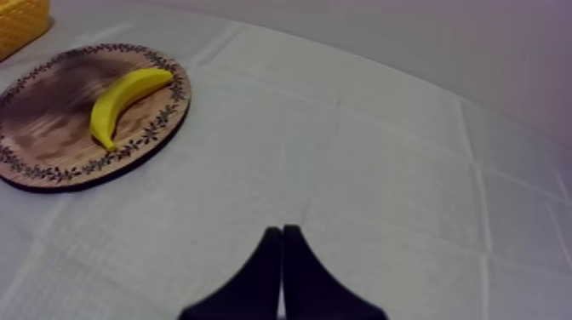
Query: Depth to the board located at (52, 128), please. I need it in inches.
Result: Roughly 12.5 in.
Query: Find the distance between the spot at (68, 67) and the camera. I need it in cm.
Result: 39.8 cm or so.
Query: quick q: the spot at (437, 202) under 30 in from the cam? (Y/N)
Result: Y
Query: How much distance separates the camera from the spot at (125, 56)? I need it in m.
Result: Estimated at 0.439 m.
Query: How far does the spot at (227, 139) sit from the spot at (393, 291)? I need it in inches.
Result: That's roughly 9.5 in.
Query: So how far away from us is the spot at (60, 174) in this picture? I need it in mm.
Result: Close to 275 mm.
